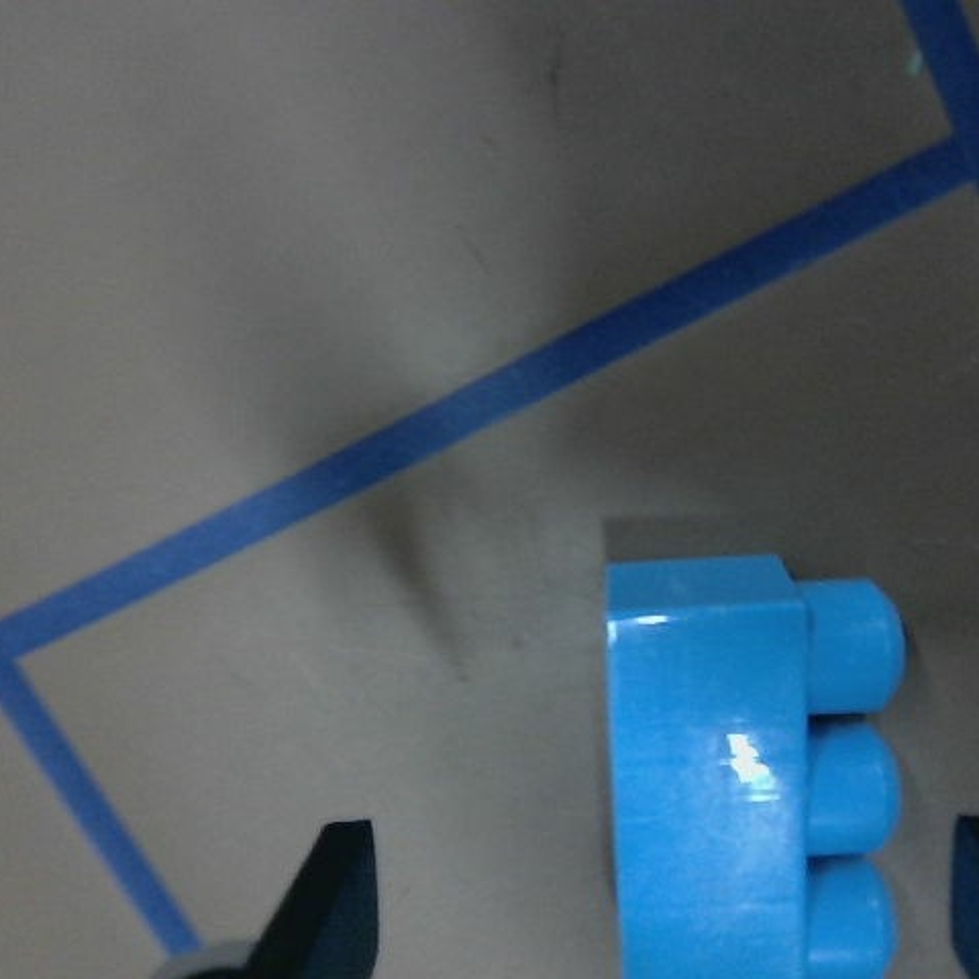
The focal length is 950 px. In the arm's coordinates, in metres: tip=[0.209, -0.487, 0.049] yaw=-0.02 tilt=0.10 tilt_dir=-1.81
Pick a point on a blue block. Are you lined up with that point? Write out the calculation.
Blue block: at (727, 651)
Spot straight below the gripper: (663, 771)
Error right in the picture ≈ 0.012 m
Error up in the picture ≈ 0.024 m
Picture right, in the arm's axes = (cos(yaw), sin(yaw)) = (cos(-0.02), sin(-0.02)) = (1.000, -0.020)
Picture up, in the arm's axes = (-sin(yaw), cos(yaw)) = (0.020, 1.000)
Move = error right × picture right + error up × picture up = 0.012 × (1.000, -0.020) + 0.024 × (0.020, 1.000) = (0.012, 0.024) m
Target = tip + move = (0.209, -0.487) + (0.012, 0.024) = (0.221, -0.463) m
Distance to move = √(0.012² + 0.024²) = 0.027 m
Lined up (within 0.02 m)? 0.027 ≥ 0.02, so no
